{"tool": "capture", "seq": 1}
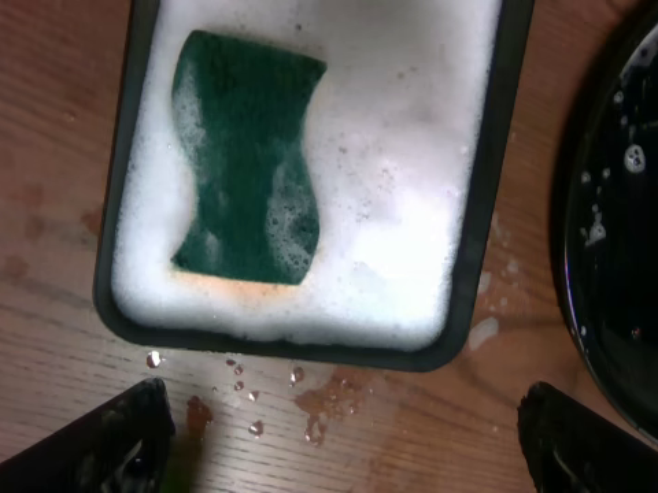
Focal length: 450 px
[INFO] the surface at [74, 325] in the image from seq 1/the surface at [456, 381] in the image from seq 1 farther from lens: The surface at [456, 381] in the image from seq 1.
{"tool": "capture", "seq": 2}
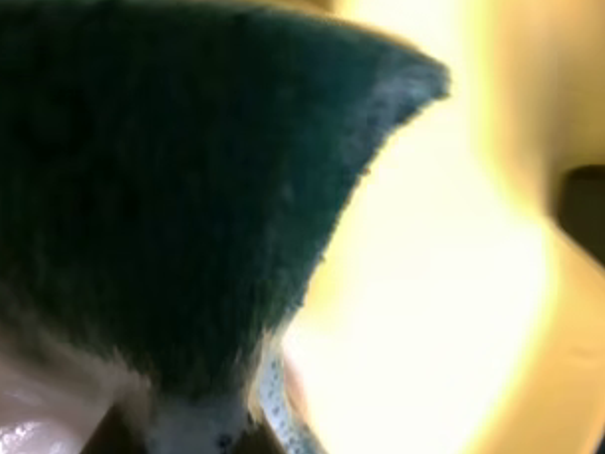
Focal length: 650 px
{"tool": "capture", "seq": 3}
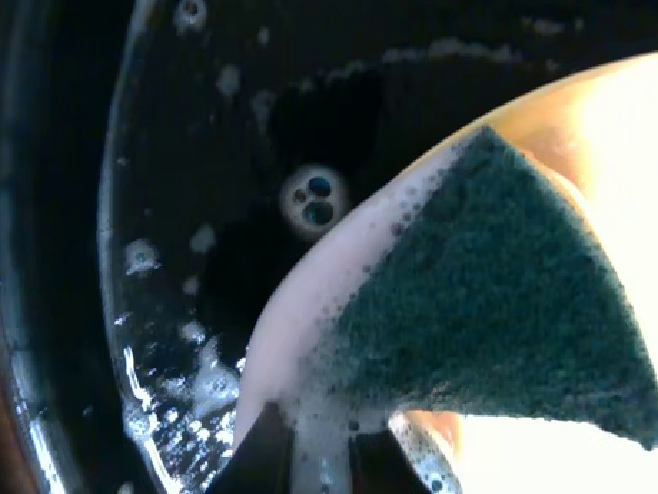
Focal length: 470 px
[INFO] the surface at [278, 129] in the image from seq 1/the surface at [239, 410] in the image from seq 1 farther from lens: The surface at [239, 410] in the image from seq 1.
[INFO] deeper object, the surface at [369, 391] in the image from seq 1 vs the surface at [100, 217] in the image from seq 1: The surface at [369, 391] in the image from seq 1.
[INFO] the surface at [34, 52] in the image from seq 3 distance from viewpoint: 92 mm.
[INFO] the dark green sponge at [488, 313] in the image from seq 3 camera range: 88 mm.
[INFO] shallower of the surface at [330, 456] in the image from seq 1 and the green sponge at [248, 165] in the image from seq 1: The green sponge at [248, 165] in the image from seq 1.
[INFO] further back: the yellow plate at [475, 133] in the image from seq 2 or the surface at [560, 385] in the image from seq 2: The surface at [560, 385] in the image from seq 2.
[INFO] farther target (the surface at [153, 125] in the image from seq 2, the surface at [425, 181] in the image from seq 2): The surface at [425, 181] in the image from seq 2.
